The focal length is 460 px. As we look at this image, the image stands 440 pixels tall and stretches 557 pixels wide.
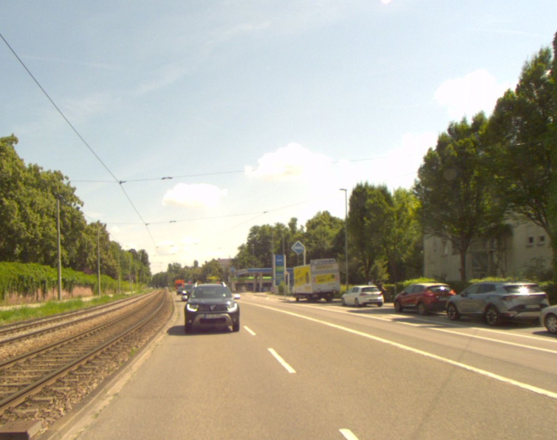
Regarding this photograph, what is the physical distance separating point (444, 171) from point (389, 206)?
9819mm

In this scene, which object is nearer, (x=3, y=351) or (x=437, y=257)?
(x=3, y=351)

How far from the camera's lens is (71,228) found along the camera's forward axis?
2363 inches

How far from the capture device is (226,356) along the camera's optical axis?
10100mm

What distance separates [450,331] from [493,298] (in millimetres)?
2694

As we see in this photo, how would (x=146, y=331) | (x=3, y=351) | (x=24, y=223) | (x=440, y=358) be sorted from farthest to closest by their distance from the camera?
(x=24, y=223) > (x=146, y=331) > (x=3, y=351) > (x=440, y=358)

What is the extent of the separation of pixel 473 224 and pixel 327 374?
77.3 feet

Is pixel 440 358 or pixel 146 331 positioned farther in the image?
pixel 146 331

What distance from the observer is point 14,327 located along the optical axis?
56.7 feet

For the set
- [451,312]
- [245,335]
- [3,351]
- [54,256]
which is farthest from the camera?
[54,256]

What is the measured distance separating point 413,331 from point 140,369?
10066 mm

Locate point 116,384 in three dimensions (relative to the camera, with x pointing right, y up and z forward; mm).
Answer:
(-2673, -2683, 6974)

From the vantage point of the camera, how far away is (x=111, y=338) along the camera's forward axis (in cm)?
1441

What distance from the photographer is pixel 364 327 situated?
54.2 feet

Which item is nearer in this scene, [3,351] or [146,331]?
[3,351]

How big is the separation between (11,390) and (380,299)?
26.5m

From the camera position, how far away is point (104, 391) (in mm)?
6541

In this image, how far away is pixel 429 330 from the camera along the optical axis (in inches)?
635

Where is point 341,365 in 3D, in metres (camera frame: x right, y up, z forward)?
(1.17, -2.83, 8.83)

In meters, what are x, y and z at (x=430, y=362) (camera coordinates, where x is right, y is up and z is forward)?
(2.90, -2.79, 9.13)

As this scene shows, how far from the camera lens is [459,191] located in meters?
28.8

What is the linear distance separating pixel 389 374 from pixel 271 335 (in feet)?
21.3

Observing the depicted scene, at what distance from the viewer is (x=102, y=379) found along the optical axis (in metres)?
7.72
